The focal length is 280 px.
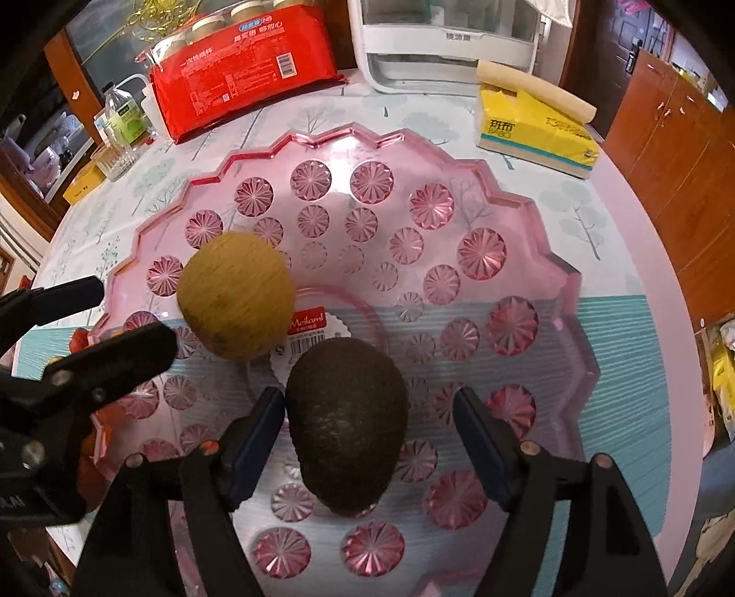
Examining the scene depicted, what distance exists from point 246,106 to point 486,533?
0.525 m

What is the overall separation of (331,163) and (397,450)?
175 millimetres

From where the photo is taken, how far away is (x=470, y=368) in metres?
0.134

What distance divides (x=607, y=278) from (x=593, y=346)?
0.071 meters

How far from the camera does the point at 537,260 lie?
0.383ft

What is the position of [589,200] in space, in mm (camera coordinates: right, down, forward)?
(232, -122, 208)

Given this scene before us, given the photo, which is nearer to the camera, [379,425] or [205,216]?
[379,425]

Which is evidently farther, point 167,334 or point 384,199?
point 384,199

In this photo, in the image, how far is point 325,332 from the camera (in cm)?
17.2

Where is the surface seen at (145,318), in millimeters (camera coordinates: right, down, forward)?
(-148, 2, 143)

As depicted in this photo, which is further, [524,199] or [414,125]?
[414,125]

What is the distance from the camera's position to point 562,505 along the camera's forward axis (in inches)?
4.53

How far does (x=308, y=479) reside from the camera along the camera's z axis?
0.098 metres

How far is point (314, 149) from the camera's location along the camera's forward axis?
165mm

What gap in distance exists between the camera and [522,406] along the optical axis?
104 millimetres

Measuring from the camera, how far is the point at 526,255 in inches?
4.80

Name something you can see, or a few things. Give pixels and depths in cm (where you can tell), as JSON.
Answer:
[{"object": "red plastic package", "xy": [248, 69]}, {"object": "yellow tissue box", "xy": [538, 133], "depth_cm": 19.6}, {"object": "dark bumpy avocado", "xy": [347, 427], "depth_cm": 9.6}]

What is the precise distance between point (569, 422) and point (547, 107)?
303 millimetres
